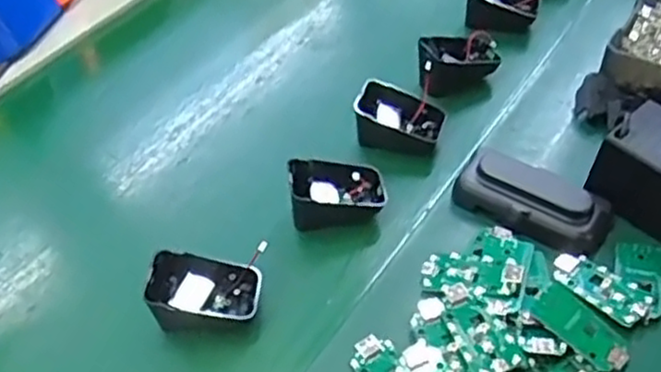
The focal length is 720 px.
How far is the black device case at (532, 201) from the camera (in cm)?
50.6
